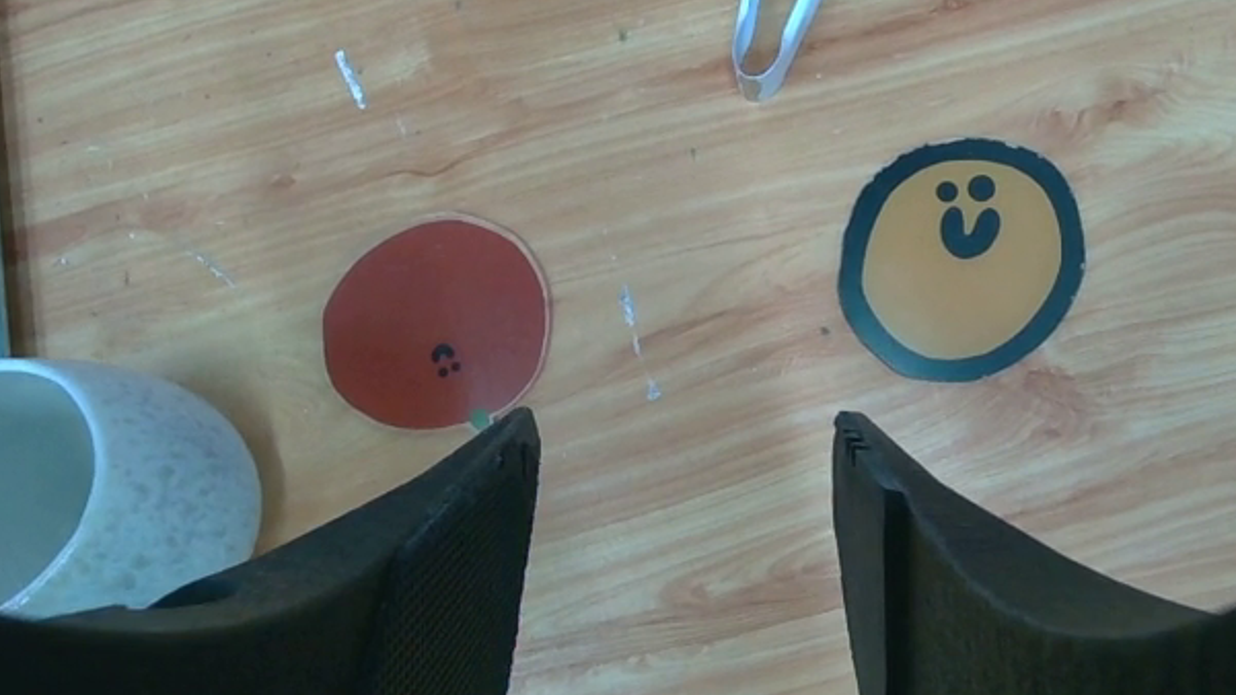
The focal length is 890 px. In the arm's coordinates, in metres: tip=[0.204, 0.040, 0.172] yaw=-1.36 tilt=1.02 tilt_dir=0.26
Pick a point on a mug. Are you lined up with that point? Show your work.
Mug: pixel (56, 476)
Going straight down, the gripper lands at: (746, 446)
Offset right in the image: about -0.234 m
Offset up in the image: about -0.011 m
Image right, in the arm's axes = (cos(yaw), sin(yaw)) = (cos(-1.36), sin(-1.36)) = (0.209, -0.978)
Image up, in the arm's axes = (-sin(yaw), cos(yaw)) = (0.978, 0.209)
Move = offset right * image right + offset up * image up = -0.234 * (0.209, -0.978) + (-0.011) * (0.978, 0.209) = (-0.060, 0.227) m
Target = tip + move = (0.204, 0.040) + (-0.060, 0.227) = (0.144, 0.267) m
Distance to move = sqrt((-0.060)^2 + 0.227^2) = 0.235 m
Lined up (within 0.02 m)? 0.235 >= 0.02, so no
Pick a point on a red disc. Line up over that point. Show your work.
Red disc: pixel (439, 307)
Going straight down, the gripper lands at: (746, 446)
Offset right in the image: about -0.114 m
Offset up in the image: about 0.051 m
Image right, in the arm's axes = (cos(yaw), sin(yaw)) = (cos(-1.36), sin(-1.36)) = (0.209, -0.978)
Image up, in the arm's axes = (-sin(yaw), cos(yaw)) = (0.978, 0.209)
Move = offset right * image right + offset up * image up = -0.114 * (0.209, -0.978) + 0.051 * (0.978, 0.209) = (0.026, 0.122) m
Target = tip + move = (0.204, 0.040) + (0.026, 0.122) = (0.230, 0.162) m
Distance to move = sqrt(0.026^2 + 0.122^2) = 0.125 m
Already lined up (within 0.02 m)? 0.125 >= 0.02, so no
